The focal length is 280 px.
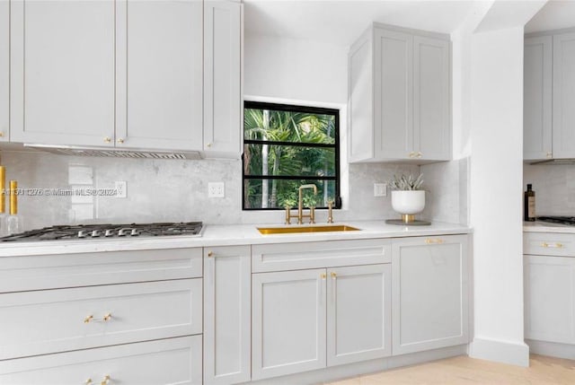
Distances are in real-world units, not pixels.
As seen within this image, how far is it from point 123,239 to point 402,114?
2007 millimetres

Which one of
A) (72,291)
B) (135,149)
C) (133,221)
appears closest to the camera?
(72,291)

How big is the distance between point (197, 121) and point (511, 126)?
6.91 ft

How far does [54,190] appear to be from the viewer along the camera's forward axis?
178cm

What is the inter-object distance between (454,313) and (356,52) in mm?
2099

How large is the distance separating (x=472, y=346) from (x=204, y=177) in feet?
7.43

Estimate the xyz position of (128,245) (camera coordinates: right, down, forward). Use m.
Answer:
(-0.76, 0.25, 1.33)

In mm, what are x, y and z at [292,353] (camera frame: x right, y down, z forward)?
(28, 923, 1585)

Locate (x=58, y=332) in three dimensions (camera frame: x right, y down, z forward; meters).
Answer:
(-1.05, 0.64, 1.27)

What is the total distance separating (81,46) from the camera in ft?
4.90

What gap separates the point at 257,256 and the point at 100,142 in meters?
1.08

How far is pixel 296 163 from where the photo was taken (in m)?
2.45

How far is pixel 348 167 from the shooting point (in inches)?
93.5

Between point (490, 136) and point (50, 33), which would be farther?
point (490, 136)

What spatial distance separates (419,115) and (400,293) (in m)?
1.32

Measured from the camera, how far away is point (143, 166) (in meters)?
1.93

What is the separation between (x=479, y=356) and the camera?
1.92 metres

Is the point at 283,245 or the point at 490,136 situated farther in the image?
the point at 490,136

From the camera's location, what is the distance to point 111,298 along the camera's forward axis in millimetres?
1327

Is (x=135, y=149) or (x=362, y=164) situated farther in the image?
(x=362, y=164)

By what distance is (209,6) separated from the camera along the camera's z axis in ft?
5.50

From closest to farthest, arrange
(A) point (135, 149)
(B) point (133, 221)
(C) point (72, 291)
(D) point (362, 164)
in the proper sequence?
(C) point (72, 291) < (A) point (135, 149) < (B) point (133, 221) < (D) point (362, 164)

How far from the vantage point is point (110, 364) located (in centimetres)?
133
